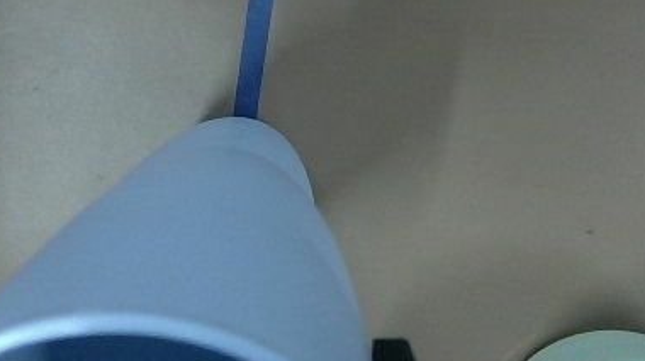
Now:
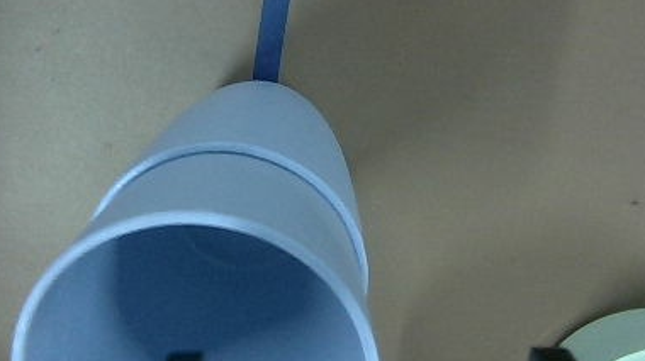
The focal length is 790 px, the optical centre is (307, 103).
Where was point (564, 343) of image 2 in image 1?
out of view
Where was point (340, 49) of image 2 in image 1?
[313, 89]
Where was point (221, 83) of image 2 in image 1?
[203, 119]
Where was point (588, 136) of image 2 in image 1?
[544, 169]
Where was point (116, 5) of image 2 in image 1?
[107, 49]
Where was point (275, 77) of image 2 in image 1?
[253, 113]
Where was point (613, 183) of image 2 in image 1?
[569, 213]
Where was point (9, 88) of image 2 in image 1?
[9, 125]
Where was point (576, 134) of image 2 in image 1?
[533, 168]
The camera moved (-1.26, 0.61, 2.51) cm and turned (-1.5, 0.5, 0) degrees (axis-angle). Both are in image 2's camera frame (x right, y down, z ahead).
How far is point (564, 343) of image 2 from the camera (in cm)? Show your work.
Same point in image 1: out of view, so can't triangulate
Depth by eye ≈ 32.4 cm
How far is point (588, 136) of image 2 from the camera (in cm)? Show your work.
Same point in image 1: (544, 169)
Lens distortion: small
With the camera's turn undone = (544, 169) rotated by (1.5, -0.5, 0) degrees = (536, 148)
Disparity in x = 536 − 588 = -52 px
Pixels from centre = 536 − 307 = 229 px
Depth = (focal length × move right − pixels from centre × move ahead) / disparity = (790 × (-1.26) − 229 × 2.51) / (-52) = (-995.4 − 574.79) / (-52) = -1570.19 / (-52) = 30.2 cm
